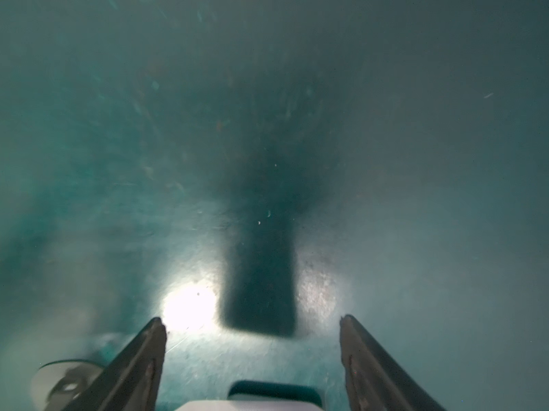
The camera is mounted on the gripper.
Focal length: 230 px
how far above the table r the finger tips The tips are 5.1cm up.
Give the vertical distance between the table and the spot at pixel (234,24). It's 0.0cm up.
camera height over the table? It's 13.0cm up.
